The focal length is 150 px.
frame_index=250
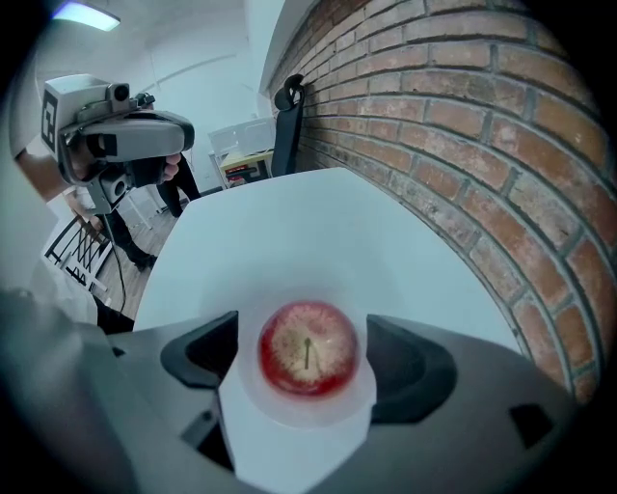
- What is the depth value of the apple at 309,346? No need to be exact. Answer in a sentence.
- The camera is separated from the apple at 309,346 by 8 cm.
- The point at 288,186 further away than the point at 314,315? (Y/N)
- Y
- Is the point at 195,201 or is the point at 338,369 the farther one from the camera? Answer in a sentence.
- Of the two, the point at 195,201 and the point at 338,369, the farther is the point at 195,201.
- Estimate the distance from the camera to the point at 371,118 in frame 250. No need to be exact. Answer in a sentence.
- The point at 371,118 in frame 250 is at a depth of 30 cm.
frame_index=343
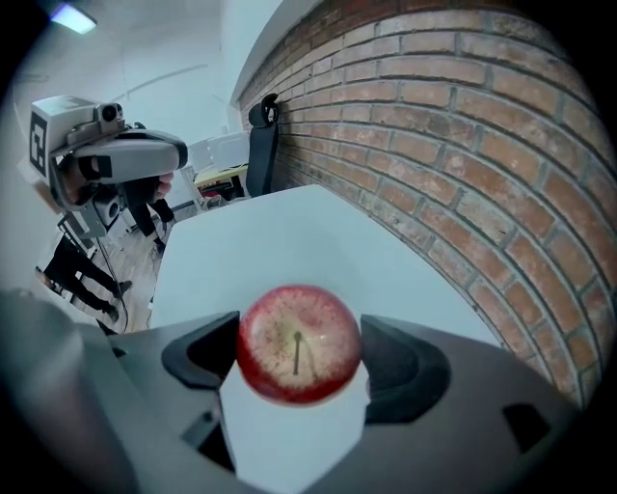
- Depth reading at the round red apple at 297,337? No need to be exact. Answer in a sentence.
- The camera is separated from the round red apple at 297,337 by 6 cm.
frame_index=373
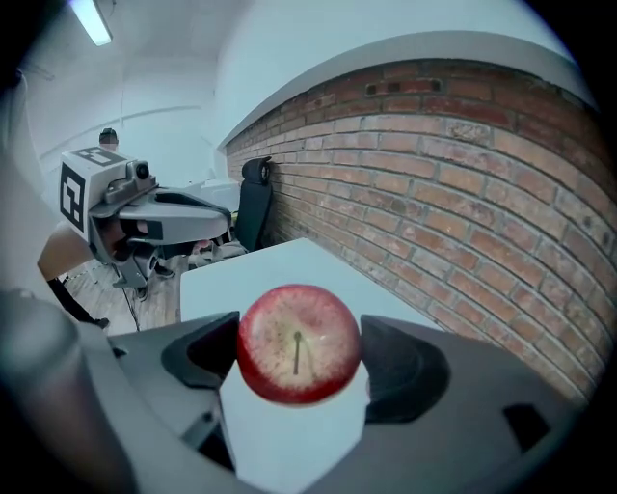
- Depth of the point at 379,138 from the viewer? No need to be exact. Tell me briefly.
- The point at 379,138 sits 35 cm from the camera.
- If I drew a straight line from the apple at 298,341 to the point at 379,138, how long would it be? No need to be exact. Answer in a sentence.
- Measured point to point, the apple at 298,341 and the point at 379,138 are 52 cm apart.
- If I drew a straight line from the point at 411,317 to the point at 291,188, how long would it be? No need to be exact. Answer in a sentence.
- The distance from the point at 411,317 to the point at 291,188 is 78 cm.
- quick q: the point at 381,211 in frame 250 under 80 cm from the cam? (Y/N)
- Y
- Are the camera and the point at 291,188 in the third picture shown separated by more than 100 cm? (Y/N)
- N
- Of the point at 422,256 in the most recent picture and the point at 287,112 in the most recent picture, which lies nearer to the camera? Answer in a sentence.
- Of the point at 422,256 in the most recent picture and the point at 287,112 in the most recent picture, nearest the camera position is the point at 422,256 in the most recent picture.
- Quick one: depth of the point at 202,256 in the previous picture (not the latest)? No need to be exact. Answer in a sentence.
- Seen from the camera, the point at 202,256 in the previous picture (not the latest) lies at a depth of 31 cm.
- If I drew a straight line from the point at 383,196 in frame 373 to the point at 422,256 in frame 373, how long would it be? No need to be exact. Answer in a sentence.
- Taking depth into account, the point at 383,196 in frame 373 and the point at 422,256 in frame 373 are 21 cm apart.
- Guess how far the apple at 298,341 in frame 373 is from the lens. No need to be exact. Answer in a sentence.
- The camera sees the apple at 298,341 in frame 373 at a depth of 6 cm.
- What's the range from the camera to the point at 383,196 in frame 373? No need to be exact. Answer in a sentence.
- The camera sees the point at 383,196 in frame 373 at a depth of 40 cm.
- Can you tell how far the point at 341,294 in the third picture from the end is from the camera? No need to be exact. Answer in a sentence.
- The point at 341,294 in the third picture from the end lies at roughly 19 cm from the camera.
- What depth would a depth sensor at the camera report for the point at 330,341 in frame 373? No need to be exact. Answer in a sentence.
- The point at 330,341 in frame 373 lies at roughly 6 cm from the camera.
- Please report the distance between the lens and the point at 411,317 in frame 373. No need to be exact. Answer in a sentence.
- From where the picture was taken, the point at 411,317 in frame 373 is about 37 cm away.
